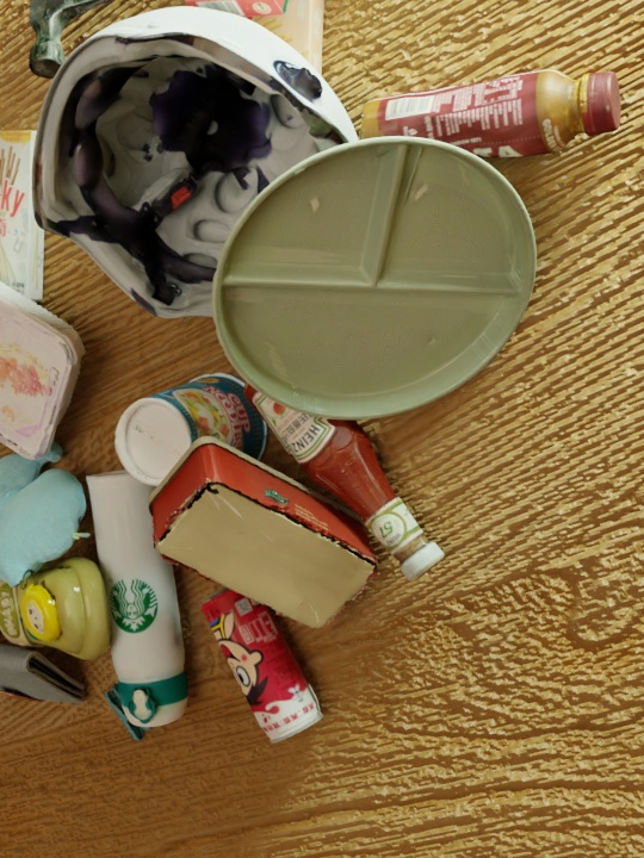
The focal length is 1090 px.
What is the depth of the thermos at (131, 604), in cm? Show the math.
Edge pixels: (115, 471), (141, 739)
Physical size across the line of sight ≈ 23.8 cm
Size in the image = √((141 − 115)² + (739 − 471)²) = 269 px
Distance from the camera = focal length × physical size ÷ size in the image = 1090 × 23.8 ÷ 269 = 96.4 cm
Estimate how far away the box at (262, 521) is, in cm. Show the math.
Edge pixels: (160, 483), (363, 589)
Physical size across the line of sight ≈ 17.6 cm
Size in the image = √((363 − 160)² + (589 − 483)²) = 229 px
Distance from the camera = focal length × physical size ÷ size in the image = 1090 × 17.6 ÷ 229 = 83.8 cm
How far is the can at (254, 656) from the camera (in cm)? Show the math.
Edge pixels: (223, 590), (299, 733)
Physical size across the line of sight ≈ 13.7 cm
Size in the image = √((299 − 223)² + (733 − 590)²) = 162 px
Distance from the camera = focal length × physical size ÷ size in the image = 1090 × 13.7 ÷ 162 = 92.2 cm
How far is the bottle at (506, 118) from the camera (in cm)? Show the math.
Edge pixels: (363, 137), (619, 100)
Physical size across the line of sight ≈ 18.4 cm
Size in the image = √((619 − 363)² + (137 − 100)²) = 259 px
Distance from the camera = focal length × physical size ÷ size in the image = 1090 × 18.4 ÷ 259 = 77.4 cm
